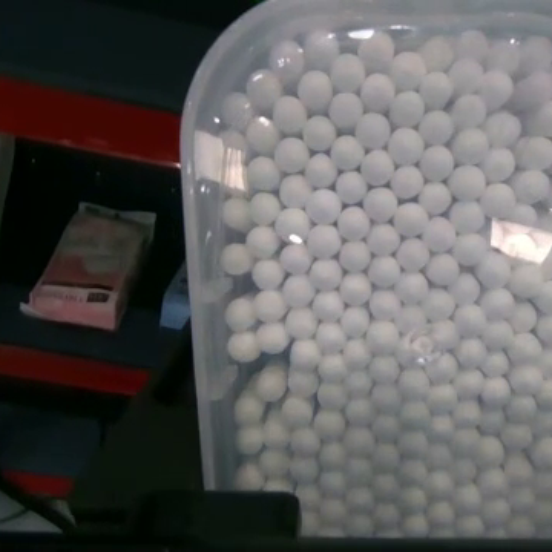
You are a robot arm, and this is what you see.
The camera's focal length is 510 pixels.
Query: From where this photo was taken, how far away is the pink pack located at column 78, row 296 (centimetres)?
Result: Somewhere near 67.7 cm.
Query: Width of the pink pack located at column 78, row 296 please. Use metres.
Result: Probably around 0.123 m.
